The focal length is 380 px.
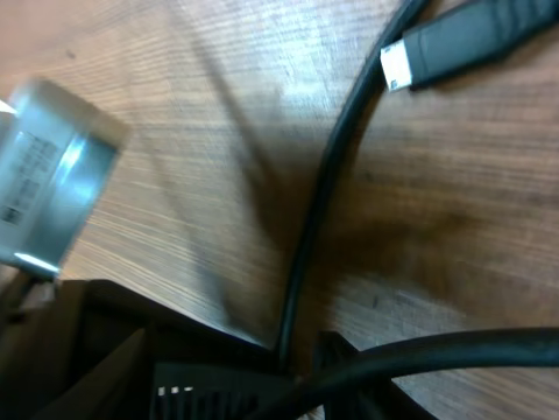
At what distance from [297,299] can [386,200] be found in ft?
0.166

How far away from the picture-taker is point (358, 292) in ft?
0.411

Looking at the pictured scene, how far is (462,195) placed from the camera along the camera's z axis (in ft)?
0.333

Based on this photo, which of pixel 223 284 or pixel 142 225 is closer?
pixel 223 284

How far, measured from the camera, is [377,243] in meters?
0.118

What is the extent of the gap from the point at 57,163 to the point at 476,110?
3.99 inches

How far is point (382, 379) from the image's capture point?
70 millimetres

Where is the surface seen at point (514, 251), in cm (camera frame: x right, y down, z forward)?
(5.6, 1.0, 9.6)

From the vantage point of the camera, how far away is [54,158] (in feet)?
0.271

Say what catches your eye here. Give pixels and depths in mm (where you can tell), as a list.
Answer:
- thicker black cord [475, 348]
- black plug [453, 47]: 95 mm
- blurred silver-grey block [33, 175]: 82 mm
- thin black cable [310, 210]
- wooden table [522, 200]: 94 mm

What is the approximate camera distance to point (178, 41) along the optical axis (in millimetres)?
163

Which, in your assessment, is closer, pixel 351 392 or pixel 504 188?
pixel 351 392

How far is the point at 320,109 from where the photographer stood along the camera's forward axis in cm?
12.4

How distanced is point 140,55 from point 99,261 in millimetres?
145

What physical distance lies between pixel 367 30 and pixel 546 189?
6.1 cm

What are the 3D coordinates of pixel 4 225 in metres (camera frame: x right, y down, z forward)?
(-0.064, 0.004, 0.081)

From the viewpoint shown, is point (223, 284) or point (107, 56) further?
point (107, 56)

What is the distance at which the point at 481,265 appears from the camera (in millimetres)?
101
